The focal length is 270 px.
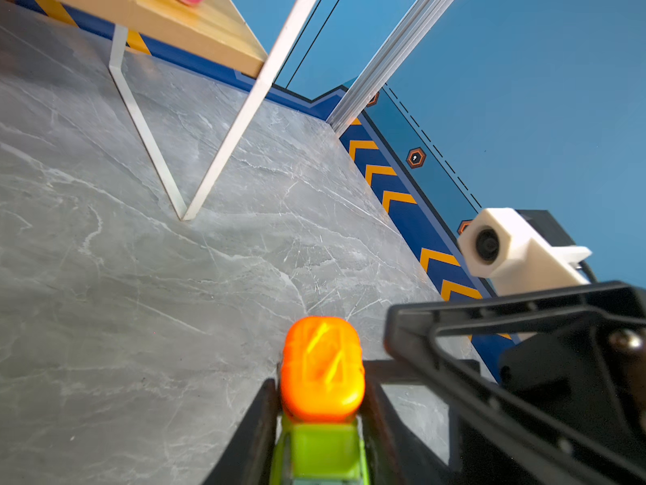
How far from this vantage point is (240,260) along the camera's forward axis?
285 mm

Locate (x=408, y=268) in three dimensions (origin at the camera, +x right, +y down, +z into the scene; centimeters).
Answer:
(16.9, 4.9, 54.2)

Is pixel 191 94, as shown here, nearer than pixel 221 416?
No

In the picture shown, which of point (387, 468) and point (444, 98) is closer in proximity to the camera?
point (387, 468)

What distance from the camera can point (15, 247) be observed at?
174mm

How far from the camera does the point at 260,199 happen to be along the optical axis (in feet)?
1.175

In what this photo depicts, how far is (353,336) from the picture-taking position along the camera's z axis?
89 mm

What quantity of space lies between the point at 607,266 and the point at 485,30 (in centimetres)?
46.9

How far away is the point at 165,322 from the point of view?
209 mm

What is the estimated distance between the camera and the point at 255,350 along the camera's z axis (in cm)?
24.4

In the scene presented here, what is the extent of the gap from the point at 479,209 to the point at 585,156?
17.9 centimetres

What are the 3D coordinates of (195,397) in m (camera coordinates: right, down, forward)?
(-0.092, 0.103, 0.196)

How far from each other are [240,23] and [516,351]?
0.793ft

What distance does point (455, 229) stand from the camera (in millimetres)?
610

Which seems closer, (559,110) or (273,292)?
(273,292)

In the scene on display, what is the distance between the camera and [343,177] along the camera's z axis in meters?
0.573

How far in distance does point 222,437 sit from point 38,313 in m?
0.139

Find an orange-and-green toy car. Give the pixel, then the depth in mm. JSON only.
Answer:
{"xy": [323, 369], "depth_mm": 80}
